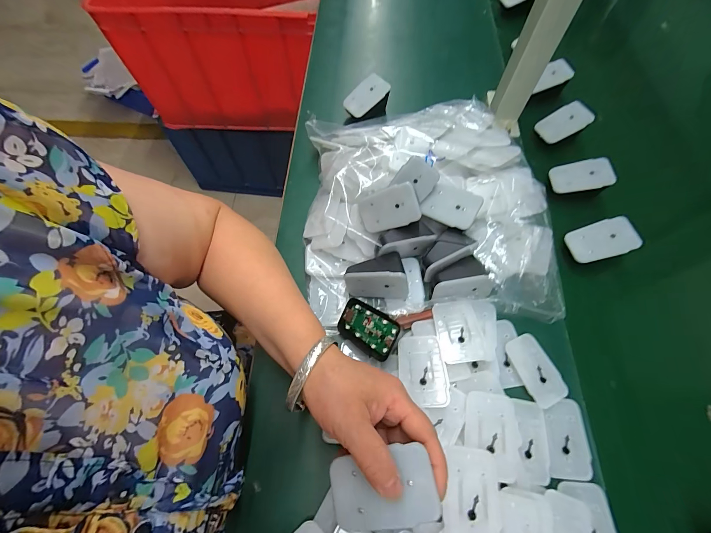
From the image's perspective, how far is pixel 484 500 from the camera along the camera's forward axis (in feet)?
0.834

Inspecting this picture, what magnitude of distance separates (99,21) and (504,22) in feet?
3.044

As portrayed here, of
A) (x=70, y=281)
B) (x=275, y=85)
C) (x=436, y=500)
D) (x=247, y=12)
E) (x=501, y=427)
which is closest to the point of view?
(x=70, y=281)

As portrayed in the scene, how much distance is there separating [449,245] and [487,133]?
197 mm

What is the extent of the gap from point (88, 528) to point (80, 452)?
4.4 centimetres

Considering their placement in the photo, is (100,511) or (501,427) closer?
(100,511)

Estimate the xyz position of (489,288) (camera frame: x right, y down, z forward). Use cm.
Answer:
(15.0, 2.5, 35.0)

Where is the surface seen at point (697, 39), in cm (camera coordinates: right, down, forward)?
(103.6, -68.8, 94.6)

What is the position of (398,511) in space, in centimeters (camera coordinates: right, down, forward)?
(2.7, 15.7, 19.9)

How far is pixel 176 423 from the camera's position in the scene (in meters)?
0.208

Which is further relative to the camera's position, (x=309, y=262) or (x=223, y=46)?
(x=223, y=46)

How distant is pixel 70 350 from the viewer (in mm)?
165

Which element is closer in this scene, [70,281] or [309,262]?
[70,281]

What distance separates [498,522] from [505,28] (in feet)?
2.715

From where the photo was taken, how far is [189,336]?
231 millimetres

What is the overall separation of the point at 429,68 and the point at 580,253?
0.424 m

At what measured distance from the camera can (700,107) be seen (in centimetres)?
101.8

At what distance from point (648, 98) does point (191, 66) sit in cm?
148.9

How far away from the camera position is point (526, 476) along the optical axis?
0.284 metres

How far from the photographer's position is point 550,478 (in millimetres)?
294

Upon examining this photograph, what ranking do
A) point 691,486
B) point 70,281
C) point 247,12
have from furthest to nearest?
point 247,12 → point 691,486 → point 70,281

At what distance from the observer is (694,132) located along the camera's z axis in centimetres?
105.0

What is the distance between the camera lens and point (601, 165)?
1.334 ft
